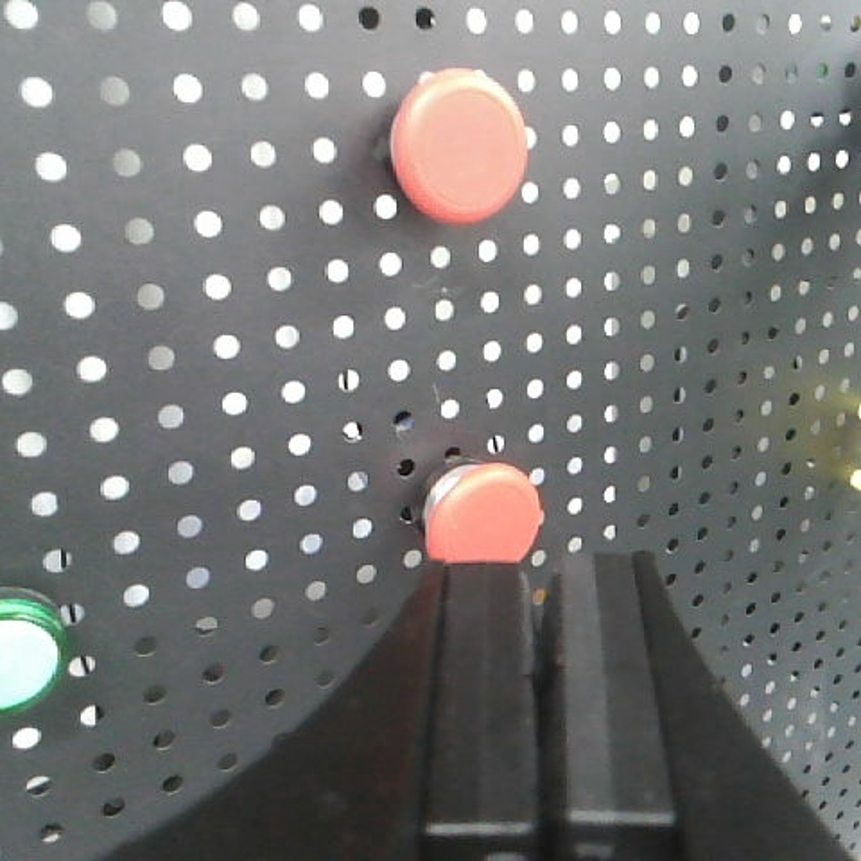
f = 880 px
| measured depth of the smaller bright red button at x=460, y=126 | 23.0 cm |
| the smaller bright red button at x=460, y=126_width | 3.7 cm |
